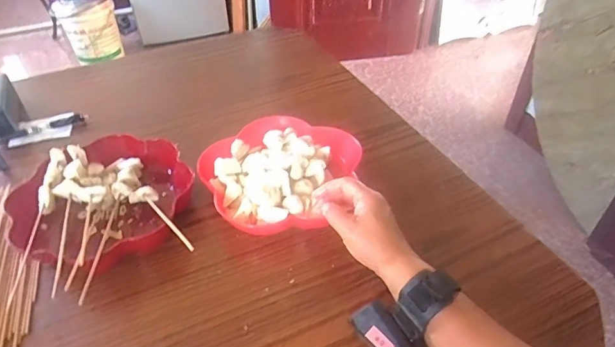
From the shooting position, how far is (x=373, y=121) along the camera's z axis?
0.662 m

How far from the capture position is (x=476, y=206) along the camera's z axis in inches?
20.94

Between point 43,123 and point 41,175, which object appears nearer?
point 41,175

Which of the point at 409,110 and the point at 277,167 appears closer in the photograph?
the point at 277,167

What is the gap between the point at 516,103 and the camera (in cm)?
191.9

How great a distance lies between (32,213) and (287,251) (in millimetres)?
289

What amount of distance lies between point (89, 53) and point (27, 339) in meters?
2.307

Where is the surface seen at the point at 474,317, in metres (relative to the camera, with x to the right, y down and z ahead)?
(0.139, 0.120, 0.362)

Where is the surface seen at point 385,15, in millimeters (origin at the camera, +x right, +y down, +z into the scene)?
(432, -868, 2404)

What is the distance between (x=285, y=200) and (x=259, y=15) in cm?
211.8

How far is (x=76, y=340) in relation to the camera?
41.4 cm

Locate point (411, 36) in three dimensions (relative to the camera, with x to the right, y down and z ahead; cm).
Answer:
(60.0, -79.0, 251.8)

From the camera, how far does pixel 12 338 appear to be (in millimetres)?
412

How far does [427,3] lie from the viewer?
244.0 centimetres

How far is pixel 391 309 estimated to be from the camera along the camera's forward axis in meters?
0.390

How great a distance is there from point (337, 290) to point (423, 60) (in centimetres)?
223.2

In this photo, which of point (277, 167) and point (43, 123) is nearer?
point (277, 167)

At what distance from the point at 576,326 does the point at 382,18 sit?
2.243 m

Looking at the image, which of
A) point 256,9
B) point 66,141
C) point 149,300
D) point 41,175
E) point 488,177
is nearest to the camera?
point 149,300

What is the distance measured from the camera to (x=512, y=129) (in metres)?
1.977

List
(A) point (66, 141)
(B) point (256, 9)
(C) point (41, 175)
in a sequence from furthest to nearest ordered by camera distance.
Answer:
(B) point (256, 9), (A) point (66, 141), (C) point (41, 175)

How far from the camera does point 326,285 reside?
45.7cm

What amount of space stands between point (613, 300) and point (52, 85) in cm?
187.7
